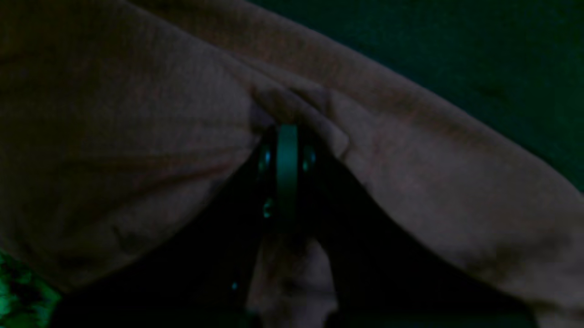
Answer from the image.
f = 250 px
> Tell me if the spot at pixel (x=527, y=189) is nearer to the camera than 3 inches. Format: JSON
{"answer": false}
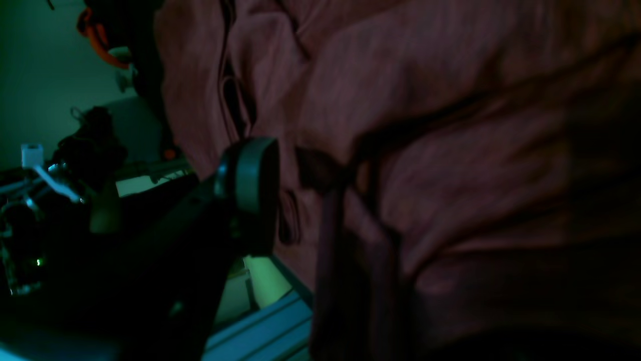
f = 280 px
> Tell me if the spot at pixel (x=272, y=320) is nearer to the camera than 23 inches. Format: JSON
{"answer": true}
